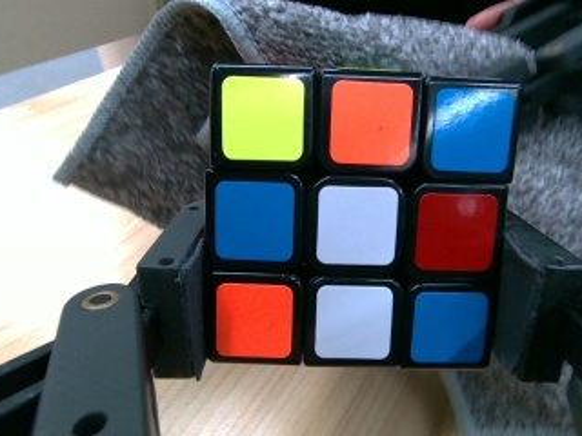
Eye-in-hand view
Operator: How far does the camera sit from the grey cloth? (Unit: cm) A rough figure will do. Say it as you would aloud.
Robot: fourteen centimetres
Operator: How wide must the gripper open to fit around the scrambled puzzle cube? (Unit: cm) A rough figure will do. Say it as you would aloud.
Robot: six centimetres
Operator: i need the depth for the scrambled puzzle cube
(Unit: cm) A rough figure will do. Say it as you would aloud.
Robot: eight centimetres
